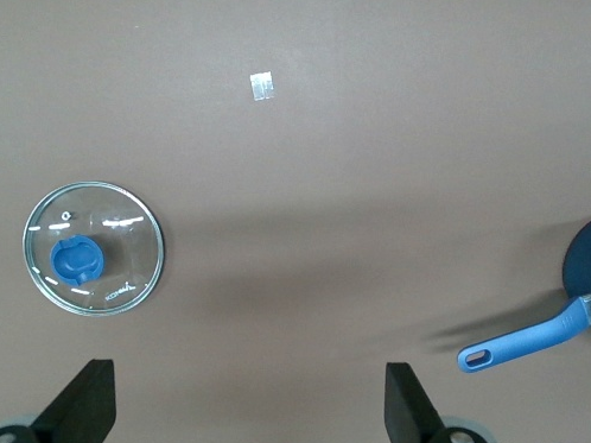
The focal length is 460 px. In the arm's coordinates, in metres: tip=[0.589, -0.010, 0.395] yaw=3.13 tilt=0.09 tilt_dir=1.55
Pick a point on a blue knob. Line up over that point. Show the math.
Blue knob: pixel (76, 257)
Spot straight below the gripper: (273, 190)
Gap right in the picture: about -0.223 m
Gap up in the picture: about -0.062 m
Picture right, in the arm's axes = (cos(yaw), sin(yaw)) = (cos(3.13), sin(3.13)) = (-1.000, 0.012)
Picture up, in the arm's axes = (-sin(yaw), cos(yaw)) = (-0.012, -1.000)
Move = gap right * picture right + gap up * picture up = -0.223 * (-1.000, 0.012) + (-0.062) * (-0.012, -1.000) = (0.224, 0.059) m
Target = tip + move = (0.589, -0.010) + (0.224, 0.059) = (0.813, 0.049) m
Length of the move = sqrt(0.224^2 + 0.059^2) = 0.232 m
Lined up already (within 0.02 m)? 0.232 >= 0.02, so no
